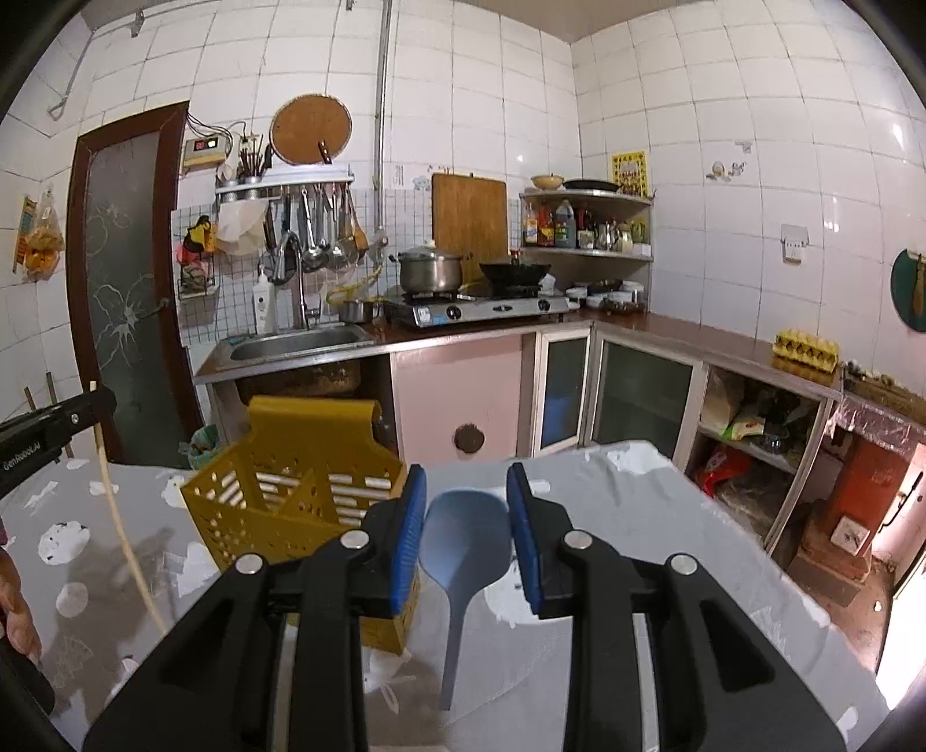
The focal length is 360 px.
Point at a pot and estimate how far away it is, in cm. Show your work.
Location: (426, 270)
Edges: (400, 270), (461, 270)
Size in pixels = 461 - 400 = 61 px
Physical size ≈ 23.1 cm
Depth = focal length × physical size / size in pixels = 360 × 23.1 / 61 = 136.3 cm
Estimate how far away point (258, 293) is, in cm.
124.1
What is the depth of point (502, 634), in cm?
21.7
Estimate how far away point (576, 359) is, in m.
1.510
